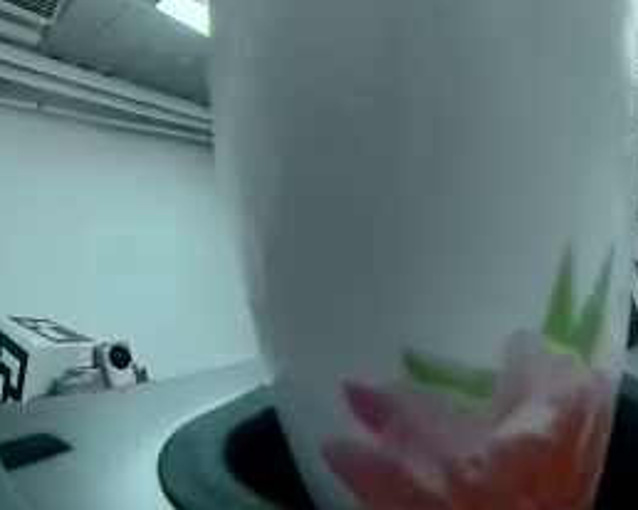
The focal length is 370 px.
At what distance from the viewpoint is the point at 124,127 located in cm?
294.0

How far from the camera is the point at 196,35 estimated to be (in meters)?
2.453

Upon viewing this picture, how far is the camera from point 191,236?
3.358 meters

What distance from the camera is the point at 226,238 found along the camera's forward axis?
143.44 inches

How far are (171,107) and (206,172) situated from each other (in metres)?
0.822

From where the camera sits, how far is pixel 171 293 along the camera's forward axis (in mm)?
3111

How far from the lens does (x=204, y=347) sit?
3.215 meters

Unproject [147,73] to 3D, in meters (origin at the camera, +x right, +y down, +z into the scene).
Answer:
(-1.450, -1.336, 2.832)

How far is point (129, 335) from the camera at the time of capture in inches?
109.17

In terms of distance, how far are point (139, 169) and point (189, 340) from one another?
136.6 centimetres

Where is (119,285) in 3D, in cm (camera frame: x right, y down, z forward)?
(-142.2, 25.8, 279.5)

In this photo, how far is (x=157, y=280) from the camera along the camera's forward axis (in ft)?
9.966
